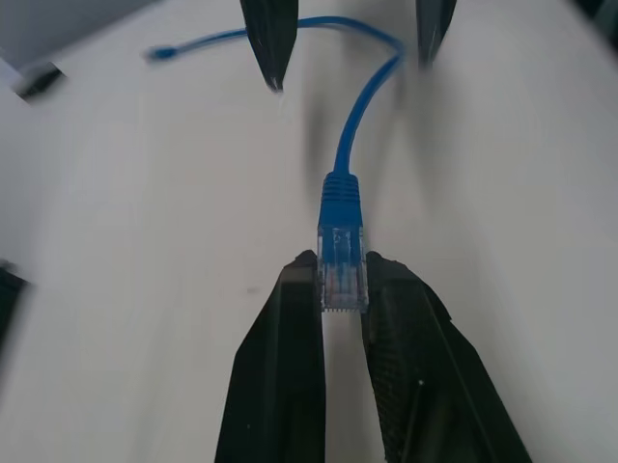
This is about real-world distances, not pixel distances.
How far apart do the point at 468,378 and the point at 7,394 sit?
0.751ft

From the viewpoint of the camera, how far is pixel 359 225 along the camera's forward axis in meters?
0.096

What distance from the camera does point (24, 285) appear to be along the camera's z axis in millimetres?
237

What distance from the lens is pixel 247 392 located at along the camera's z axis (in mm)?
61

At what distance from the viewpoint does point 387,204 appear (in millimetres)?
158

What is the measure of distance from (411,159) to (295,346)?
0.125 meters

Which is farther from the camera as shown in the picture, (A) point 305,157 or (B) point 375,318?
(A) point 305,157

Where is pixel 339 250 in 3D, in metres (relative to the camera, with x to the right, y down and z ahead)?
(0.007, 0.004, 0.091)

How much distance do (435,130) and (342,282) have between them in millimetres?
114

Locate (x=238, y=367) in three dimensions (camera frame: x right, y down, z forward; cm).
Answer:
(-1.2, 2.3, 6.5)

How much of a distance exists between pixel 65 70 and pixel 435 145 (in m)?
0.475

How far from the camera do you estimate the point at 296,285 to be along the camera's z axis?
0.248ft

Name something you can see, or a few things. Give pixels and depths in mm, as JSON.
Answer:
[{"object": "plug", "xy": [342, 264], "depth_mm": 89}]

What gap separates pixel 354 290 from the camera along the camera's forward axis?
0.277ft

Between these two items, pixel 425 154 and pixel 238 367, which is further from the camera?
pixel 425 154

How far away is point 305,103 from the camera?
0.214 metres

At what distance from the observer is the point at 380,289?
0.075 metres

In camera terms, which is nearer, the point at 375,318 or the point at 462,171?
the point at 375,318
